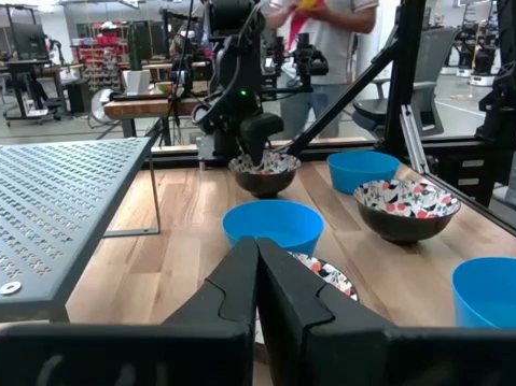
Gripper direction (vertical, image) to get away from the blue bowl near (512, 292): up.
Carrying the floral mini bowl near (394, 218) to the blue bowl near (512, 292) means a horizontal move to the right in the frame.
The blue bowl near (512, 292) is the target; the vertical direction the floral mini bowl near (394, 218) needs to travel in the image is down.
